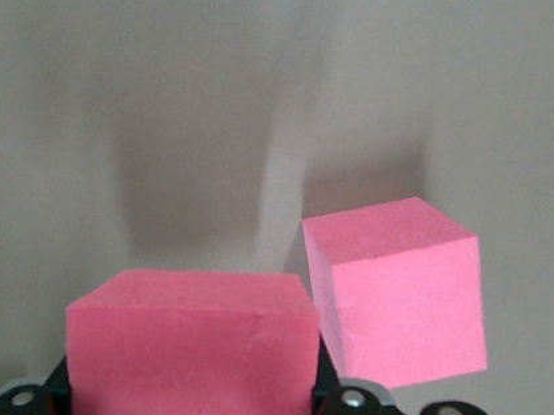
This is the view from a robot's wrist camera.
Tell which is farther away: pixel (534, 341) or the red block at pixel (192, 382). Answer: pixel (534, 341)
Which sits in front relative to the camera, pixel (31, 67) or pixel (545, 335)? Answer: pixel (31, 67)
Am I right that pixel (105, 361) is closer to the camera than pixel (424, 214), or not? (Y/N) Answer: Y
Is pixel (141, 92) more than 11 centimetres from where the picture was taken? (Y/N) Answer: Y
